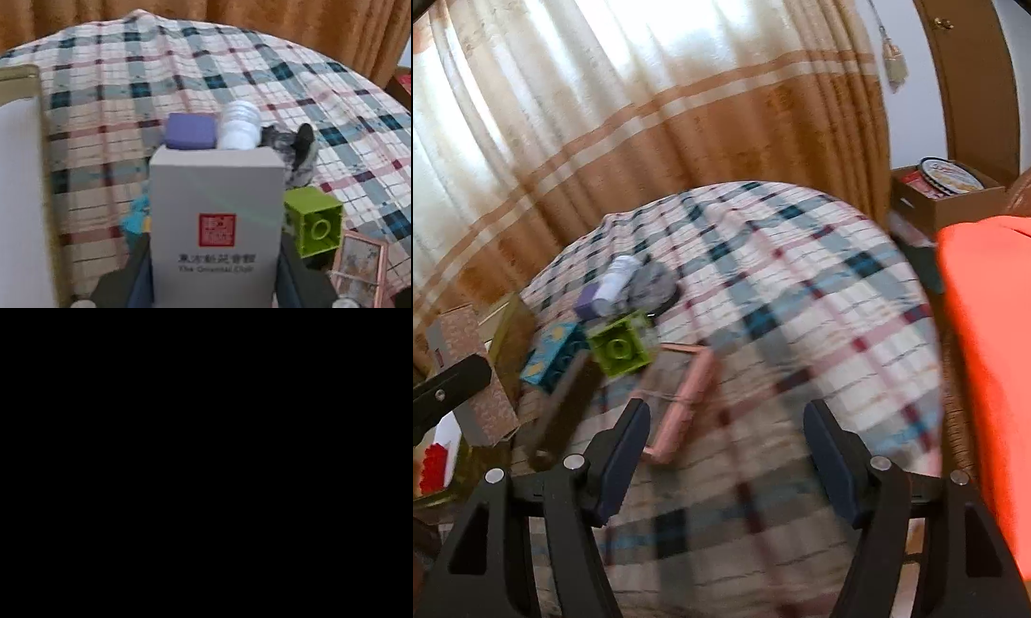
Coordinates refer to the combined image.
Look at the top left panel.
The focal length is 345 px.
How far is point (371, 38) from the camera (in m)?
0.756
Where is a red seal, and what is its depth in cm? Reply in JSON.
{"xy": [217, 230], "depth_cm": 10.1}
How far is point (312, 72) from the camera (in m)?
0.383
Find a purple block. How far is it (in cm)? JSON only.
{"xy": [191, 131], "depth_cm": 27.1}
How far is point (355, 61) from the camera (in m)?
0.796
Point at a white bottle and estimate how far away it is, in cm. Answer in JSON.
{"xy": [241, 123], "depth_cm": 26.1}
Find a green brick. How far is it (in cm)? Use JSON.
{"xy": [314, 229], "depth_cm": 19.7}
